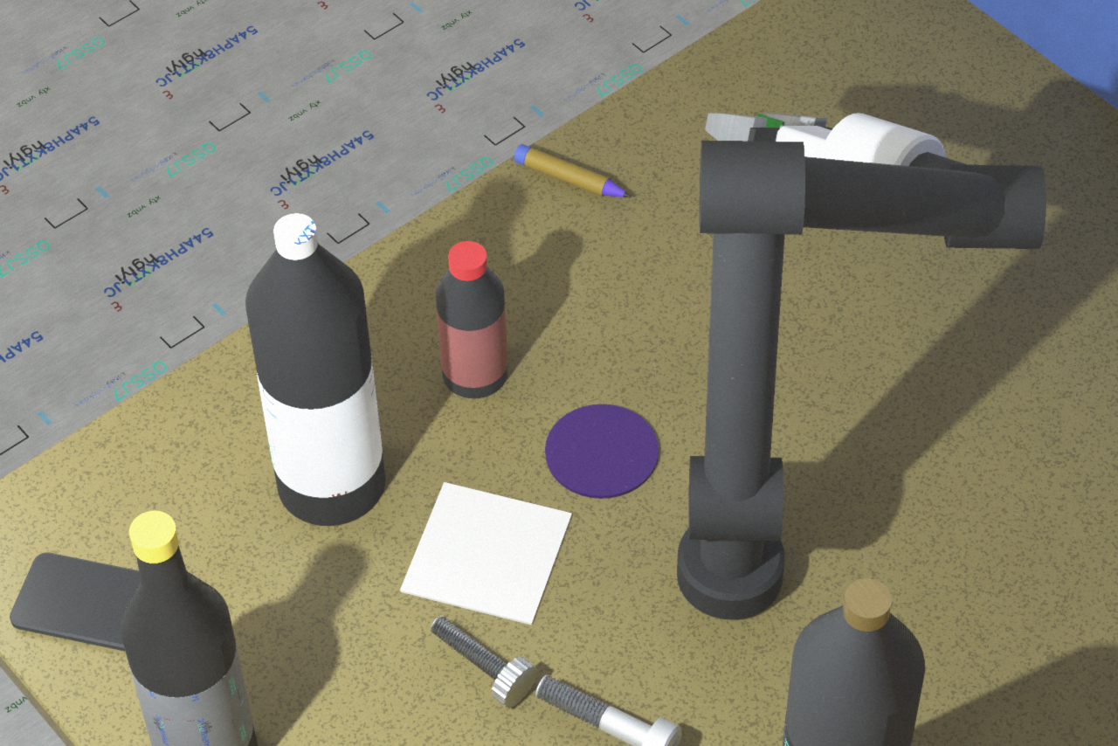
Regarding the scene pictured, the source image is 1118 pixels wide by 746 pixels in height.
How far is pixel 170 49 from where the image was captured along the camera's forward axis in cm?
324.9

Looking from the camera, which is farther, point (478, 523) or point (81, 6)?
point (81, 6)

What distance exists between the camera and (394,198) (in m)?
3.089

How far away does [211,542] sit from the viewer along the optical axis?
2055 mm

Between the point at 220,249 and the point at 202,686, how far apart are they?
4.308ft

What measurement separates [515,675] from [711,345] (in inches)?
11.88

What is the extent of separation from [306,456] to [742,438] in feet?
1.152

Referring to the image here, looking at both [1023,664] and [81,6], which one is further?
[81,6]

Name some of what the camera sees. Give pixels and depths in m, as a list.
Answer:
- bolt [608, 715]: 1.920 m

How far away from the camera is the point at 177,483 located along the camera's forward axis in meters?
2.091

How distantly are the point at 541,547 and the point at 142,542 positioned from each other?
438 mm

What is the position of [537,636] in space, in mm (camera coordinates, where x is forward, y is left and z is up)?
(1997, 17, -204)

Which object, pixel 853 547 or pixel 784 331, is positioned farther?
pixel 784 331

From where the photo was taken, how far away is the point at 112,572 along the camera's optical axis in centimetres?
202.9

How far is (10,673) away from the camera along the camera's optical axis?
200.3 cm

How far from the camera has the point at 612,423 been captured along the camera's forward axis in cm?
211.7

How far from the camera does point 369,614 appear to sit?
2012mm

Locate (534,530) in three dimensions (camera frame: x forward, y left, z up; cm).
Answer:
(205.4, 1.9, -12.6)
